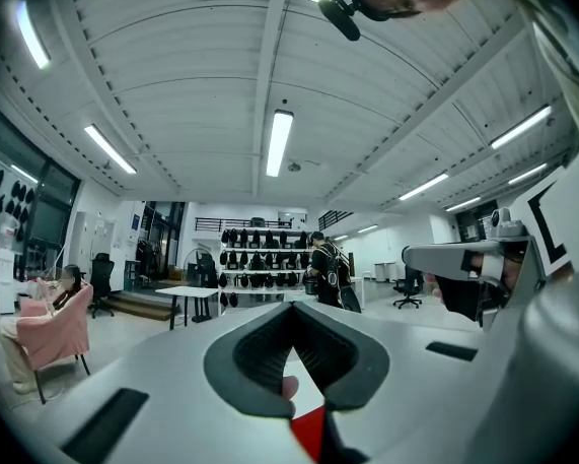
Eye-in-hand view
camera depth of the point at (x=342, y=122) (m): 1.7
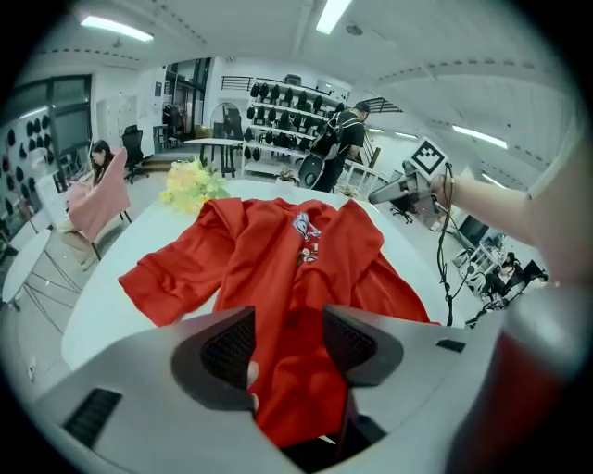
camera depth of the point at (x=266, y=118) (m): 2.1
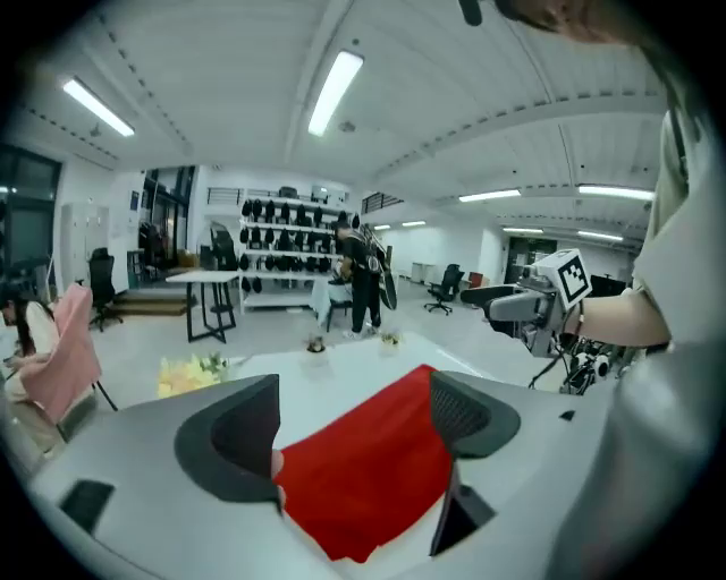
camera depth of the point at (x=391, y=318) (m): 3.1
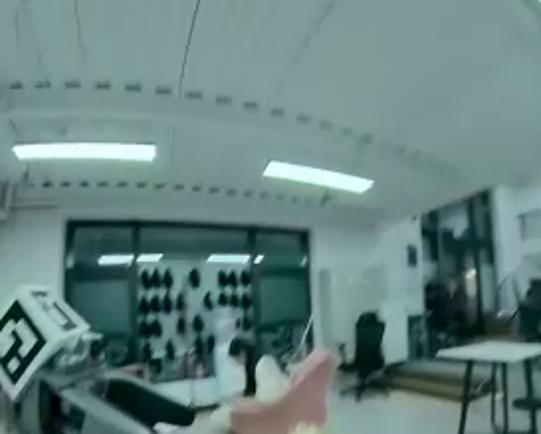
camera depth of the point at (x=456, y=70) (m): 2.1
